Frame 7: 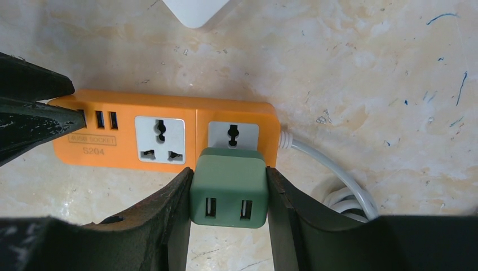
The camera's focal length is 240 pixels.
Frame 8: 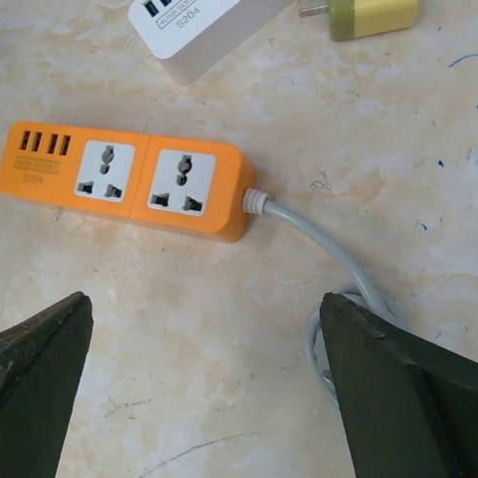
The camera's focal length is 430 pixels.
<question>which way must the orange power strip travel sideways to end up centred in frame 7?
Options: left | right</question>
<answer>right</answer>
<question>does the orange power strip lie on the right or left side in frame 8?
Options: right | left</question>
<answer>left</answer>
